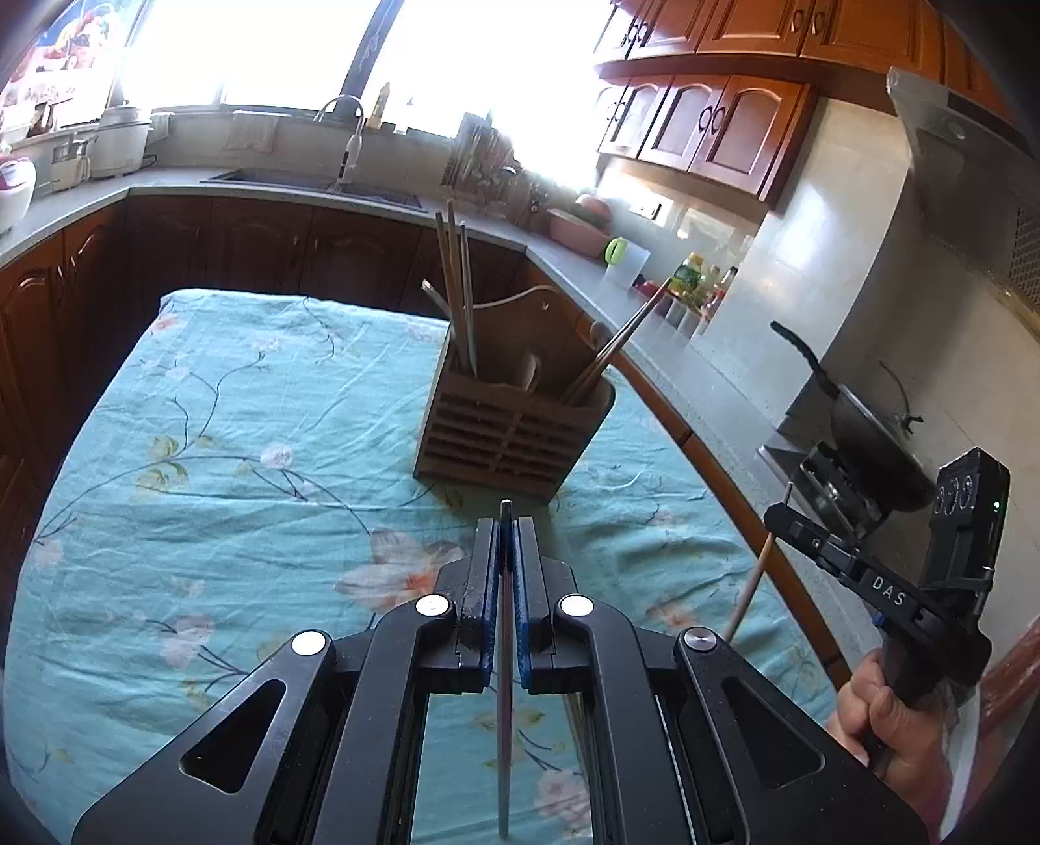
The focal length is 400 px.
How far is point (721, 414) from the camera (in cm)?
66.8
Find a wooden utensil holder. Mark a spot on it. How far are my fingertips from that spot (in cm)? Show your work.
Where the fingertips would meet: at (499, 531), depth: about 13.1 cm
Wooden utensil holder: at (504, 438), depth: about 34.6 cm
Ahead = object depth - fingertip depth = 34.6 - 13.1 = 21.5 cm
Right of the fingertips: about 0.3 cm
Down from the fingertips: about -2.5 cm
Total distance = sqrt(ahead^2 + right^2 + down^2) = sqrt(21.5^2 + 0.3^2 + (-2.5)^2) = 21.6 cm
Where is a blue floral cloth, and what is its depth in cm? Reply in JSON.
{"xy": [236, 500], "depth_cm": 26.6}
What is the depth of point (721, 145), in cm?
82.0
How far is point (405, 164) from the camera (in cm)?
138.7
